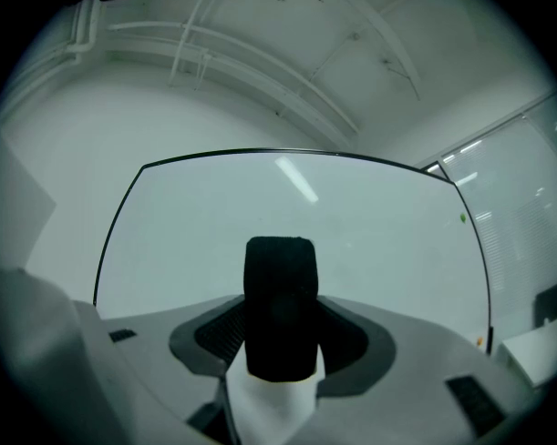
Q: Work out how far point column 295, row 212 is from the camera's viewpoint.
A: The estimated depth of point column 295, row 212 from the camera is 251 mm.
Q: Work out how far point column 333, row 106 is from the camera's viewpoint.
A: The estimated depth of point column 333, row 106 from the camera is 1460 mm.
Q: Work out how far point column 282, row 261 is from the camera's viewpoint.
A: The estimated depth of point column 282, row 261 from the camera is 92 mm.
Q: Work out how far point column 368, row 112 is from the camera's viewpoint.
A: The estimated depth of point column 368, row 112 from the camera is 1542 mm.
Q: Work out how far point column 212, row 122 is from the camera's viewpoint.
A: The estimated depth of point column 212, row 122 from the camera is 1005 mm.
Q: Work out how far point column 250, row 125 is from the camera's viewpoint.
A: The estimated depth of point column 250, row 125 from the camera is 1269 mm.
